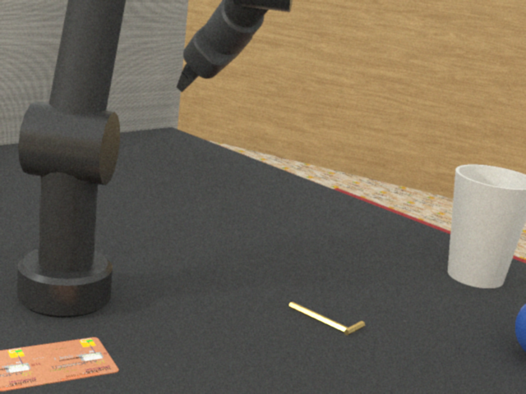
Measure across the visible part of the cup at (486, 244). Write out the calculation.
Physical span: about 13.0 cm
Endpoints: (483, 287), (492, 166)
Apparent span = sqrt((492 - 483)^2 + (287 - 166)^2) = 121 px
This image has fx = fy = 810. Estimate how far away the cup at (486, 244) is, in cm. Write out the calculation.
Depth = focal length * physical span / apparent span = 810 * 13.0 / 121 = 87.0 cm
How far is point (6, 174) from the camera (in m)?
0.996
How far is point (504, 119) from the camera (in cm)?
395.7
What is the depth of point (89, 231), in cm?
66.8
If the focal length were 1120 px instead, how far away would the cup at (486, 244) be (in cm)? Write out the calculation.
Depth = focal length * physical span / apparent span = 1120 * 13.0 / 121 = 120.3 cm
